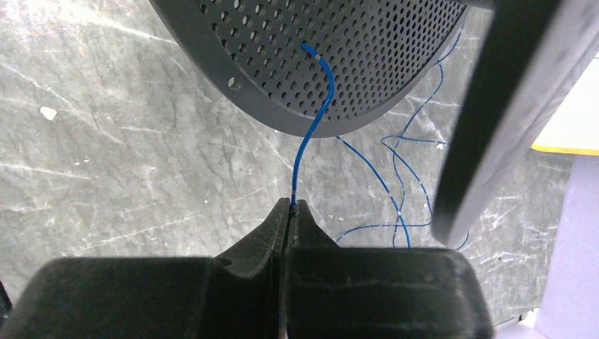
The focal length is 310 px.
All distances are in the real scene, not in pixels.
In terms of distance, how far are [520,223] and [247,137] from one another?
435 mm

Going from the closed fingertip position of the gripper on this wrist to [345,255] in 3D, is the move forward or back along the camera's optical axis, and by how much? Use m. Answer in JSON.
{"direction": "back", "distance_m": 0.115}

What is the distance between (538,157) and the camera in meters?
0.434

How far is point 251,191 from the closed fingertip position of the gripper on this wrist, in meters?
0.165

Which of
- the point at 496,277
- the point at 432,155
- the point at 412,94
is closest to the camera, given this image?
the point at 412,94

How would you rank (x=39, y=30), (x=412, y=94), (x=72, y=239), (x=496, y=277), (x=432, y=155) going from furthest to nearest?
(x=496, y=277) → (x=432, y=155) → (x=412, y=94) → (x=72, y=239) → (x=39, y=30)

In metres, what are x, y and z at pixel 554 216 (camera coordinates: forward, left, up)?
(0.487, -0.401, -0.078)

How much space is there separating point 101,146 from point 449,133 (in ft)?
1.195

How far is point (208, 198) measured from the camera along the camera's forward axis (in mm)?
295

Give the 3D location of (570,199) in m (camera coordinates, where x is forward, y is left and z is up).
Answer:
(0.481, -0.421, -0.050)

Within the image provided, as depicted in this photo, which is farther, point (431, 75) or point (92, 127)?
point (431, 75)

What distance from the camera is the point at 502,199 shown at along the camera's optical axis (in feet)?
1.425

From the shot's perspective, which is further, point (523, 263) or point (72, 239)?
point (523, 263)

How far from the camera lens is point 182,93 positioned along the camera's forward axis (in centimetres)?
26.3

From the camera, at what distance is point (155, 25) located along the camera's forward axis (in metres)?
0.242

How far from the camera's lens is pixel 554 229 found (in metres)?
0.497

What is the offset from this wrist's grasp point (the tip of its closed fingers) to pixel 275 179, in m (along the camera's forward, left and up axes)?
(0.163, 0.024, 0.007)

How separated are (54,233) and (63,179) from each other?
0.050 m

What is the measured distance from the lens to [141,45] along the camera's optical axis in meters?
0.243

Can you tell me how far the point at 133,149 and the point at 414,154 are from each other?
0.294 m

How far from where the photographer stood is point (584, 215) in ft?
1.540

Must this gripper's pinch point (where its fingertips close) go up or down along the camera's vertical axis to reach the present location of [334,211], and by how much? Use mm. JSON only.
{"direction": "down", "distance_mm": 30}

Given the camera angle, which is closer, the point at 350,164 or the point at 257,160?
the point at 257,160

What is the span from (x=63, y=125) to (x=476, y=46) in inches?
16.36

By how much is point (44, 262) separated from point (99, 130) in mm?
128

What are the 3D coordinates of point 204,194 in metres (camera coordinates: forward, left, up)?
(0.293, 0.096, -0.025)

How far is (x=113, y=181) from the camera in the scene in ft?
0.866
